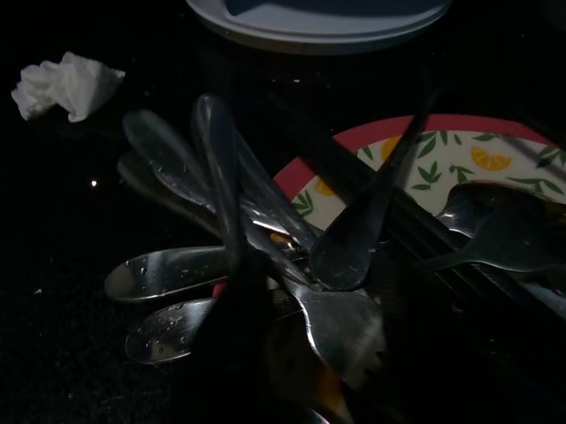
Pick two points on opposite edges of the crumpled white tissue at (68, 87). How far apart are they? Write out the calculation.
Actual size ≈ 6.1 cm
Edges: (17, 84), (116, 90)
Apparent size = √((116 − 17)² + (90 − 84)²) = 99 px
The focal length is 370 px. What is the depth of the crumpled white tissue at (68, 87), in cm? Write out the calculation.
Distance from the camera = focal length × actual size / apparent size = 370 × 6.1 / 99 = 22.8 cm
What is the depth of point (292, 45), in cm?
26.6
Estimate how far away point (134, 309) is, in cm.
14.3
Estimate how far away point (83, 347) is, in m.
0.137
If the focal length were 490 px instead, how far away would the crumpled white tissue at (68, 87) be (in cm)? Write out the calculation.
Distance from the camera = focal length × actual size / apparent size = 490 × 6.1 / 99 = 30.2 cm
